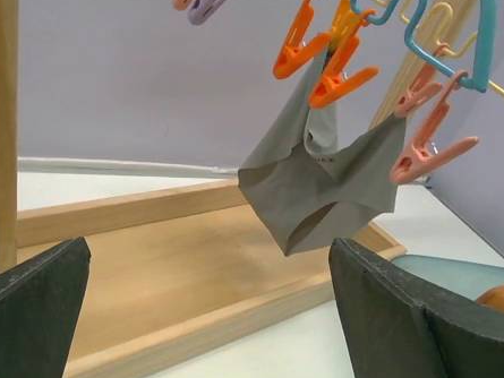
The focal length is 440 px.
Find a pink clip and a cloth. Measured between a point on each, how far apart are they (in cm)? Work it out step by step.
Pink clip: pixel (416, 162), depth ≈ 31.6 cm
Cloth: pixel (315, 191), depth ≈ 54.8 cm
Gap across the image ≈ 3.2 cm
Depth gap = 54.8 - 31.6 = 23.2 cm
Total distance = √(gap across the image² + depth gap²) = √(3.2² + 23.2²) = 23.4 cm
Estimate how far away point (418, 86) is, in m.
0.424
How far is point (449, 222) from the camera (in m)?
0.899
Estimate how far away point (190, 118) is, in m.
0.781
